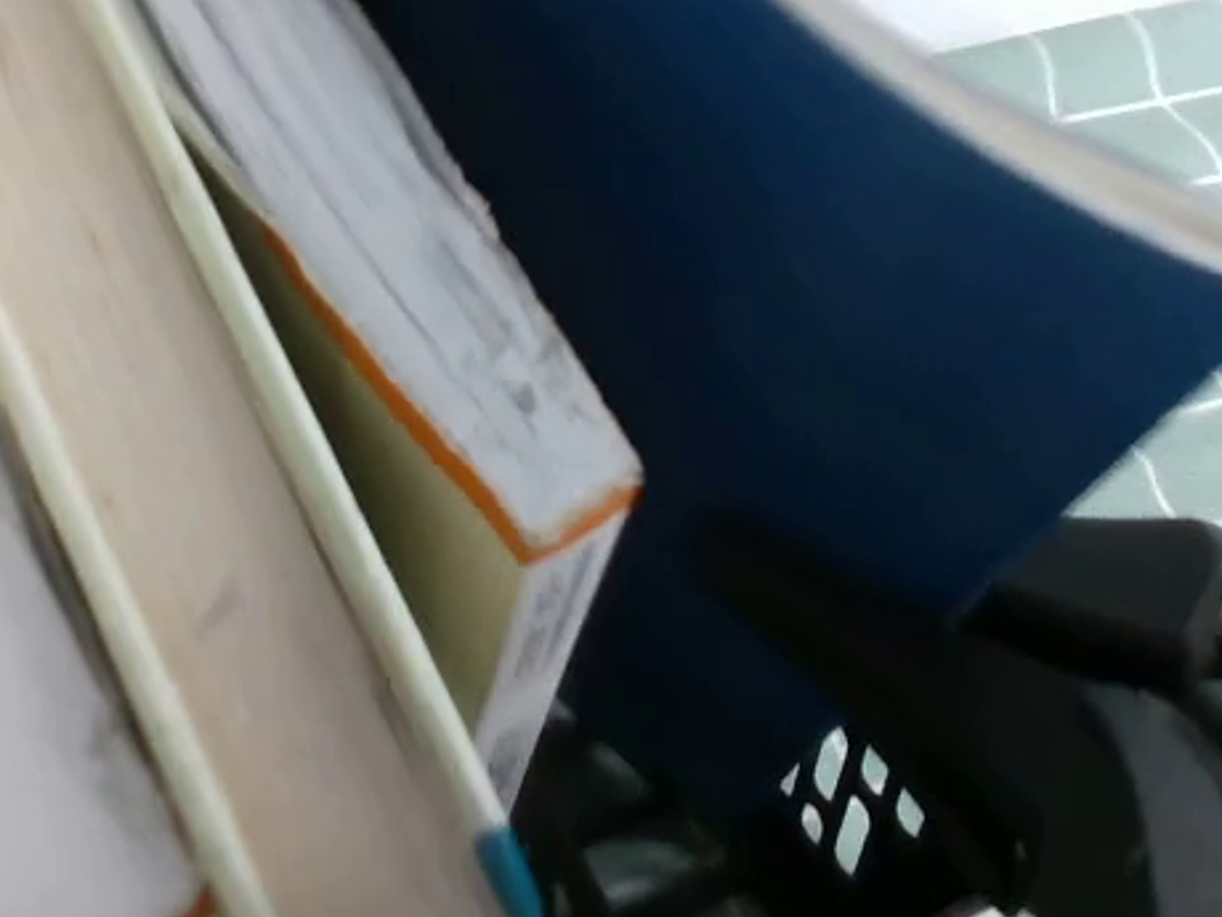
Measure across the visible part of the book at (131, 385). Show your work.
True size ~ 2.2 cm
Opposite edges: (15, 438), (267, 324)
Size in the image = sqrt((267 - 15)**2 + (438 - 324)**2) = 277 px
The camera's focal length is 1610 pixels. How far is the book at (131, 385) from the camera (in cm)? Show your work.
Distance = focal length * true size / size in the image = 1610 * 2.2 / 277 = 12.8 cm
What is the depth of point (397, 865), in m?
0.127
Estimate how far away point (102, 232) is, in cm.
14.4
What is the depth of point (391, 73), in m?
0.164
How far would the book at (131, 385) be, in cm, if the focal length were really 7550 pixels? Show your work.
Distance = focal length * true size / size in the image = 7550 * 2.2 / 277 = 60.0 cm
